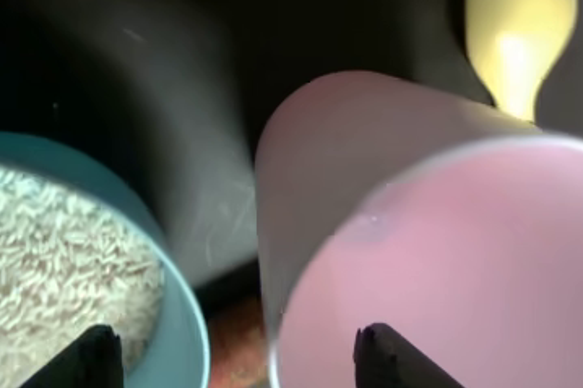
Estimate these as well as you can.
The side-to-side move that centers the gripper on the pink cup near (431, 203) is 5.9 cm right.
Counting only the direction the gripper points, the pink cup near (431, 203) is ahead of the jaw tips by 6.4 cm.
